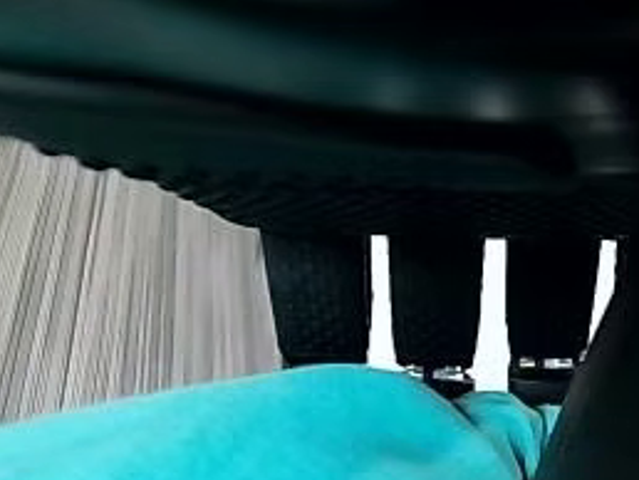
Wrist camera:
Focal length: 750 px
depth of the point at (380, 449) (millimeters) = 91
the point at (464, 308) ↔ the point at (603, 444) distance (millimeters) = 67
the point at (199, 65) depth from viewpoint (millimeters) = 59
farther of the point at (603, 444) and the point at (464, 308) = point at (464, 308)
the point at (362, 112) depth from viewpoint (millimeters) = 60
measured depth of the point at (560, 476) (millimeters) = 61
